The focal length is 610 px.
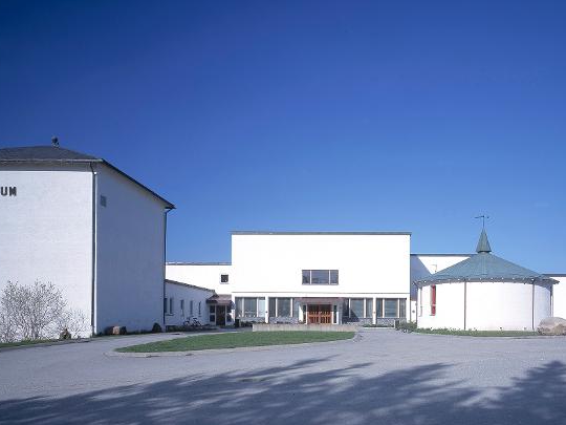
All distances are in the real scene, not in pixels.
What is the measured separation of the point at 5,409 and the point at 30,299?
73.9ft

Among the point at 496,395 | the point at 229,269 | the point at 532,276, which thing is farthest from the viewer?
the point at 229,269

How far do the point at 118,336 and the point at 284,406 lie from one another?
23776mm

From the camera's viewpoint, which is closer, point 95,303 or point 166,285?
point 95,303

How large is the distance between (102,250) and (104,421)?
24.6m

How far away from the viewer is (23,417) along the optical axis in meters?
8.36

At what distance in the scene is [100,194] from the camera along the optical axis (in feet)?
104

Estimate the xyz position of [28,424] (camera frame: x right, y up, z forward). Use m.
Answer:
(-3.28, -2.73, 7.85)

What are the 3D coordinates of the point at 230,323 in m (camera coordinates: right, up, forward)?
(-5.27, -11.09, 60.66)

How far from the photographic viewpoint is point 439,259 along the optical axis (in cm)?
6238

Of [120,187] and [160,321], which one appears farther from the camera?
[160,321]

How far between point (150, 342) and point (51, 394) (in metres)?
12.8

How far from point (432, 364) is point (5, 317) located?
23536 mm

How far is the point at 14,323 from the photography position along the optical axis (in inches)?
1171

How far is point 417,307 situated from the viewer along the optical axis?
128 feet

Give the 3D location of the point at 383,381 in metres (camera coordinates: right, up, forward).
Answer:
(1.82, -3.08, 11.05)

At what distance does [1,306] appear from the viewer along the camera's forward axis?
3009 centimetres

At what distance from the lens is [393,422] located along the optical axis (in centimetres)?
750

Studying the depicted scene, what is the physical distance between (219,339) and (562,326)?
15591 millimetres

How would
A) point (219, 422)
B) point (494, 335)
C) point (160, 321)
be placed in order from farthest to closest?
point (160, 321) → point (494, 335) → point (219, 422)

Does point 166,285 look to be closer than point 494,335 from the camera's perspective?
No

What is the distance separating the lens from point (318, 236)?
56895 mm

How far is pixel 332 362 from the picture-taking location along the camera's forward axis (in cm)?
1463
